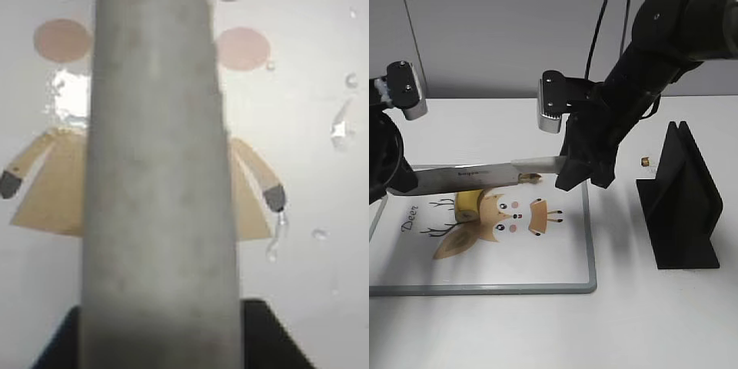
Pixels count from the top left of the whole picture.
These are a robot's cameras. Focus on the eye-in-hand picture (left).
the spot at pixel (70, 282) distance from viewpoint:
185mm
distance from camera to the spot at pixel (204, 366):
92mm
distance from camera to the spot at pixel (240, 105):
190mm
